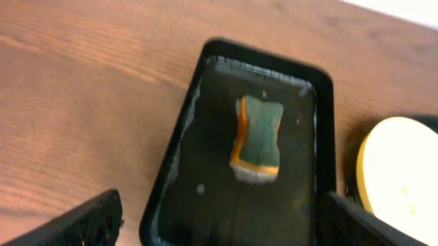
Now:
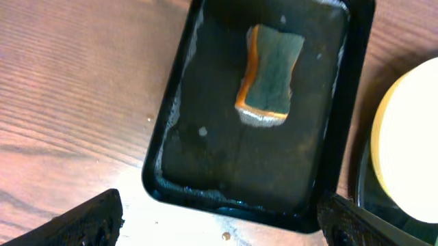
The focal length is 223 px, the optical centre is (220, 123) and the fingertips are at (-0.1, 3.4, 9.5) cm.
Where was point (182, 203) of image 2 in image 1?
out of view
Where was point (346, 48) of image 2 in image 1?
[318, 115]
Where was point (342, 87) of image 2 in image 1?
[322, 146]
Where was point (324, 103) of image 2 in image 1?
[309, 160]
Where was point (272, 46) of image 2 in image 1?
[258, 111]
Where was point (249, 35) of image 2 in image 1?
[238, 105]
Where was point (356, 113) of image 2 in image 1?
[339, 169]
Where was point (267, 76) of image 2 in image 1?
[257, 135]
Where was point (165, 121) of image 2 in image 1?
[164, 178]
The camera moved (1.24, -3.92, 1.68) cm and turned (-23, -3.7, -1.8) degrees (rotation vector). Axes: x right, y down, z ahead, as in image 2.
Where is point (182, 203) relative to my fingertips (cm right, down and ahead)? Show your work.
Match in image 1: out of view, so can't triangulate
Depth by eye ≈ 22.1 cm
Right of the camera = (x − centre x) × depth / focal length = (182 − 220) × 22.1 / 223 = -3.8 cm
Down from the camera = (y − centre y) × depth / focal length = (203 − 123) × 22.1 / 223 = 7.9 cm
From the fingertips = (right, down, depth) − fingertips = (-3.8, 7.9, 22.1) − (-0.1, 3.4, 9.5) = (-3.7, 4.5, 12.6) cm
Would closing now pinch that exact spot? no
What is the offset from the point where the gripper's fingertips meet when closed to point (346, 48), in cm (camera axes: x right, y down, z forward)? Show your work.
Match in image 1: (318, 115)
Lens distortion: small
Corrected for the turn = (318, 115) rotated by (23, 3.7, 1.8) degrees = (349, 21)
Parallax in y = 21 − 48 = -27 px
Pixels from centre = 21 − 123 = -102 px
Depth = (focal length × move down − pixels from centre × move ahead) / parallax = (223 × (-3.92) − (-102) × 1.68) / (-27) = (-874.16 − (-171.36)) / (-27) = -702.8 / (-27) = 26.0 cm
Right of the camera ≈ 14.8 cm
Down from the camera ≈ -8.9 cm
From the fingertips = (right, down, depth) − fingertips = (14.8, -8.9, 26.0) − (-0.1, 3.4, 9.5) = (14.9, -12.3, 16.5) cm
Would closing now pinch that exact spot? no
